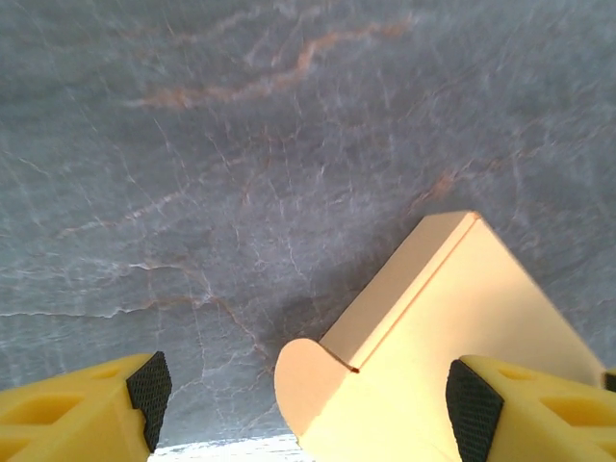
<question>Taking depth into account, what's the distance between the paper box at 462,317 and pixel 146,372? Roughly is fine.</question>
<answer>About 151mm.</answer>
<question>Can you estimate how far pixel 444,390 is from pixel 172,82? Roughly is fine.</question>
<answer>About 201mm.</answer>
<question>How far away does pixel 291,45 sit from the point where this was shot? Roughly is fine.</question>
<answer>About 209mm.</answer>
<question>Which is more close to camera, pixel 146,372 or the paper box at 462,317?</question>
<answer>Pixel 146,372.</answer>
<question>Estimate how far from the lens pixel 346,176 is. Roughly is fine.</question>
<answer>About 218mm.</answer>
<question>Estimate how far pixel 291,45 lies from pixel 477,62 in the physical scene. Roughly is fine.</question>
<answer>About 129mm.</answer>
